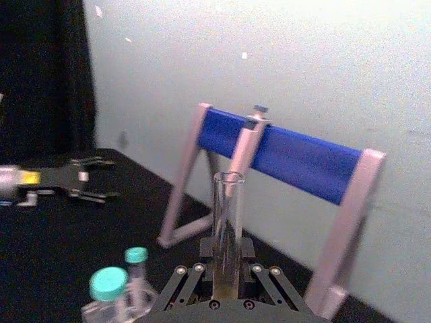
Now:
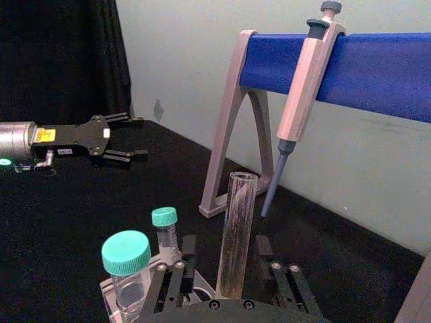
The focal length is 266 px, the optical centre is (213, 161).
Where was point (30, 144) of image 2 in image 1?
[16, 186]
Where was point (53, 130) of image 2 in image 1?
[37, 174]
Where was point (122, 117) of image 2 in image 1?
[97, 160]
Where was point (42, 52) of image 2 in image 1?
[9, 78]
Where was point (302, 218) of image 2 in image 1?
hidden
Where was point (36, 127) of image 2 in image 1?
[20, 170]
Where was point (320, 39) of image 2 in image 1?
[253, 130]
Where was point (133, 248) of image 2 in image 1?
[116, 281]
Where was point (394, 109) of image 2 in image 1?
[297, 183]
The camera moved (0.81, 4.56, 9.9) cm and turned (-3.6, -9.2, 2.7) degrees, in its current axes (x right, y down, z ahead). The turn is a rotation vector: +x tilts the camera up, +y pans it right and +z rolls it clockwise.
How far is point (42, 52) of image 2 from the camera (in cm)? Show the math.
Same point in image 1: (9, 78)
Lens distortion: small
With the camera's turn undone = (9, 78) rotated by (3.6, 9.2, -2.7) degrees = (63, 77)
Disparity in y = 77 - 52 = 25 px
Pixels from centre = 77 - 161 = -84 px
Depth = (focal length * move down - pixels from centre * move ahead) / disparity = (266 * 4.56 - (-84) * 9.9) / 25 = (1212.96 - (-831.6)) / 25 = 2044.56 / 25 = 81.8 cm
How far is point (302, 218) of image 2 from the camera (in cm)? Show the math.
Same point in image 1: hidden, so can't triangulate
Depth by eye: about 42.4 cm
